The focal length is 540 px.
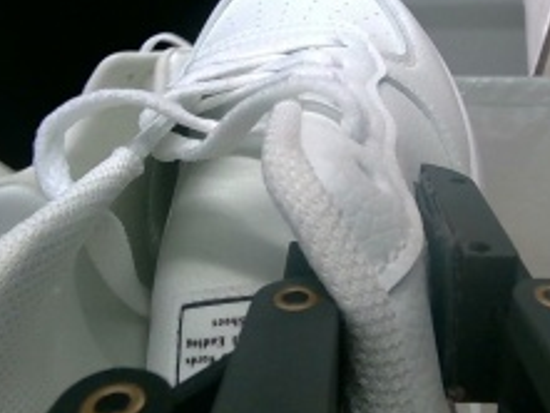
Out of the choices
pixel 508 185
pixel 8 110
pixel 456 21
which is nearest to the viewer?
pixel 508 185

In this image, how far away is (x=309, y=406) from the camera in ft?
0.18

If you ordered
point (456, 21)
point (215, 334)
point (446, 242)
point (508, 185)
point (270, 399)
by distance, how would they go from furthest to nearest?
1. point (456, 21)
2. point (508, 185)
3. point (215, 334)
4. point (446, 242)
5. point (270, 399)

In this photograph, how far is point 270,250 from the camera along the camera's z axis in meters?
0.10

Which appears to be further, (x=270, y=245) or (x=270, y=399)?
(x=270, y=245)

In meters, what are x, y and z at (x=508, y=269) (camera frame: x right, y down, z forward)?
(0.033, 0.009, 0.073)

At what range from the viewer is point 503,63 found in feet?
5.25

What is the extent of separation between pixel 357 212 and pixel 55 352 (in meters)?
0.05

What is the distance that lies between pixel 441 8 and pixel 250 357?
172.2 cm

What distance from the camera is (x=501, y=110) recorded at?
31.6 centimetres

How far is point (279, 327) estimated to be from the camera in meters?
0.07

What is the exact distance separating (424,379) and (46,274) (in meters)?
0.06

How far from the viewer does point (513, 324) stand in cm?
6.8

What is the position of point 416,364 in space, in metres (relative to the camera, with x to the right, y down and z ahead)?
(0.019, 0.022, 0.073)

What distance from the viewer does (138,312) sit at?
4.68 inches

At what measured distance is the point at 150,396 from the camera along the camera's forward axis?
0.199 ft

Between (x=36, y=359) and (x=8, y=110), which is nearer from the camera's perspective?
(x=36, y=359)

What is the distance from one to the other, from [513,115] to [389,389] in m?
0.28

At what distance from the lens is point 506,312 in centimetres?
7.3

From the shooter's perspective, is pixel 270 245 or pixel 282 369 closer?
pixel 282 369

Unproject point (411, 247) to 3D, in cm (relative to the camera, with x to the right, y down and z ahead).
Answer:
(2.1, 0.6, 8.3)

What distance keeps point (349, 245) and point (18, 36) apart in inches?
49.11
